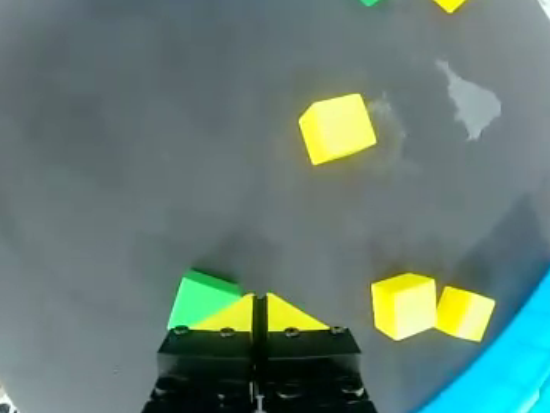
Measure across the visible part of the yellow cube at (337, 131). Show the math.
True size ≈ 3.1 cm
Edges: (328, 100), (345, 156)
Apparent size = √((345 - 328)² + (156 - 100)²) = 59 px
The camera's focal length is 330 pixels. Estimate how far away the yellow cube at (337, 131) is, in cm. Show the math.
Depth = focal length × true size / apparent size = 330 × 3.1 / 59 = 17.3 cm
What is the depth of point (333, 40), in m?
0.202
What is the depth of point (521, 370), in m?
0.151
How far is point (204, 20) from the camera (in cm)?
19.3
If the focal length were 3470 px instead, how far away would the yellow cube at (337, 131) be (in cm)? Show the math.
Depth = focal length × true size / apparent size = 3470 × 3.1 / 59 = 182.3 cm
